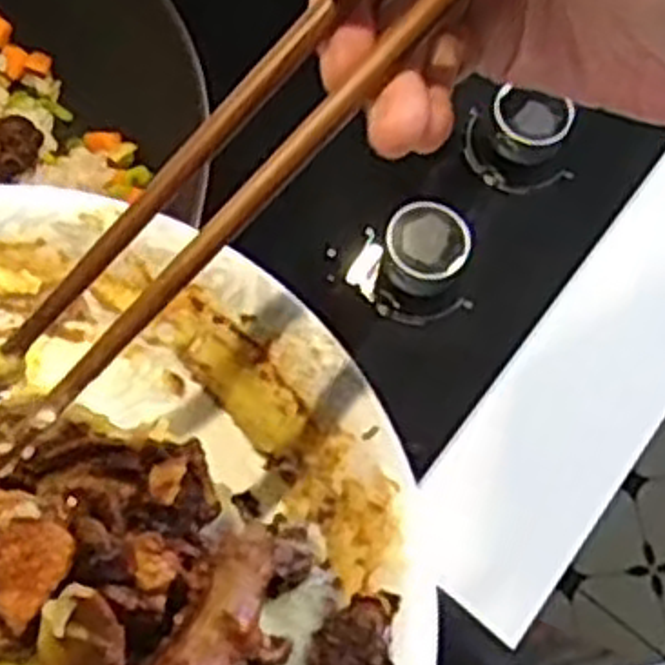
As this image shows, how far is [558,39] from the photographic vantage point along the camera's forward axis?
0.29 meters

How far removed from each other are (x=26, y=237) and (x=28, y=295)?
0.02 metres

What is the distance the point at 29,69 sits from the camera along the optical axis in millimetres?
513

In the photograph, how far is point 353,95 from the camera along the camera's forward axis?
24.6cm

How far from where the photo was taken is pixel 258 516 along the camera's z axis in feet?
1.01

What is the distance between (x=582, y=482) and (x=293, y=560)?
33.8 centimetres

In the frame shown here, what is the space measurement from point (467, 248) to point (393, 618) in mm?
305

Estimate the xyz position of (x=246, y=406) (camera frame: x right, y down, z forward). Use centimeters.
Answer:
(-2.5, 2.0, 31.3)

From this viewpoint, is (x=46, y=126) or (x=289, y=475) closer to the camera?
(x=289, y=475)

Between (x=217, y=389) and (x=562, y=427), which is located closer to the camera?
(x=217, y=389)

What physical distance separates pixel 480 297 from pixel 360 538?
316mm

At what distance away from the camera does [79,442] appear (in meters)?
0.28

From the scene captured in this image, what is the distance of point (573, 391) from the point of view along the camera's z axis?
1.999 feet

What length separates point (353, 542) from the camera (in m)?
0.30

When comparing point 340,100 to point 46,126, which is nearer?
point 340,100

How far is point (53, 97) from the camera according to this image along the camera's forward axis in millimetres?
512

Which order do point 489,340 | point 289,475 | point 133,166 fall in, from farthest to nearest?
point 489,340
point 133,166
point 289,475

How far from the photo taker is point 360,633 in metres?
0.28

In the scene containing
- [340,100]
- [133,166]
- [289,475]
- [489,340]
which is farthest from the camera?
[489,340]

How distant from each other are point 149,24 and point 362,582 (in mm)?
317

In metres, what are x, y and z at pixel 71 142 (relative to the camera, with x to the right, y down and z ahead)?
(-0.123, -0.089, 0.499)

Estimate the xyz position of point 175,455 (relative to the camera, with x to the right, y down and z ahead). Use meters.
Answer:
(-0.038, 0.029, 0.267)

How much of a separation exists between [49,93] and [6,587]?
0.32 m
